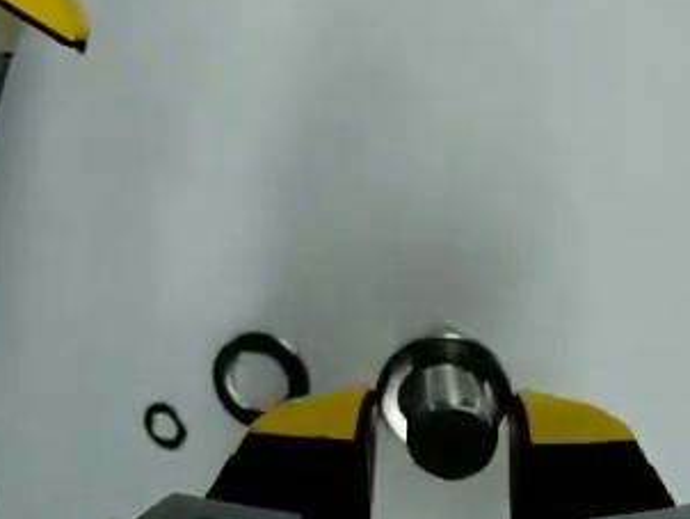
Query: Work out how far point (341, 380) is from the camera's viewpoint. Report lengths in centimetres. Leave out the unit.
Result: 16.2
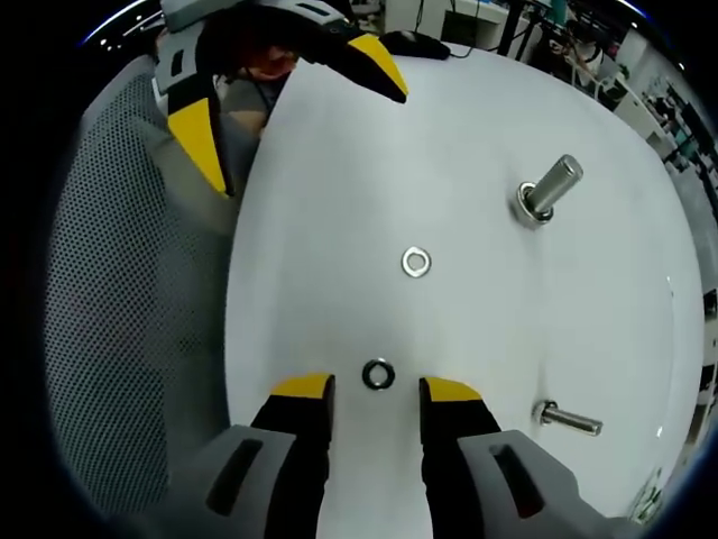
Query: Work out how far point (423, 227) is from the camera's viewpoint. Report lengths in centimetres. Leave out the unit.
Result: 15.4
